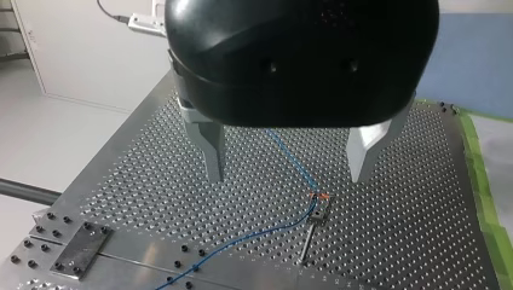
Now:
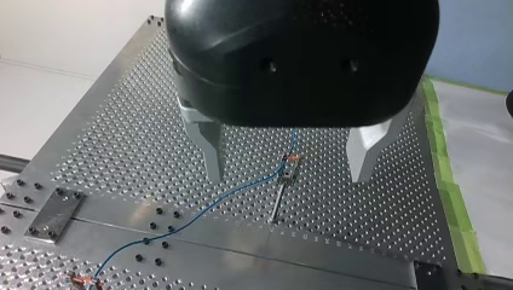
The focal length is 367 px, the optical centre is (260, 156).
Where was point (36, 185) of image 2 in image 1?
[66, 219]
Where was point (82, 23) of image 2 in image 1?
[121, 61]
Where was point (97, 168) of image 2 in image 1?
[125, 202]
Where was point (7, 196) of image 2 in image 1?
[37, 229]
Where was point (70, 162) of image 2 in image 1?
[100, 196]
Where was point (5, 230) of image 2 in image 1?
[32, 264]
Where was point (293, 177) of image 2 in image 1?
[324, 216]
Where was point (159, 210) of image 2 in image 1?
[184, 248]
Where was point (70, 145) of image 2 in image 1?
[101, 179]
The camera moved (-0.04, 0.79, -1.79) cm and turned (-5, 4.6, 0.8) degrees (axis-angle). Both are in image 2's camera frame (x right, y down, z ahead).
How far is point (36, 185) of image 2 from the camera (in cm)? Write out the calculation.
In image 1: (66, 219)
Lens distortion: small
Without the rotation = (66, 219) rotated by (5, -4.6, -0.8) degrees = (30, 192)
Parallax in y = 192 - 185 = 7 px, too small to triangulate
Depth: about 63.4 cm
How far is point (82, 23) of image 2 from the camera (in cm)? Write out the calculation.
In image 1: (121, 61)
Lens distortion: small
Without the rotation = (121, 61) rotated by (5, -4.6, -0.8) degrees = (80, 24)
Parallax in x = 80 - 82 = -2 px, too small to triangulate
Depth: about 166.7 cm
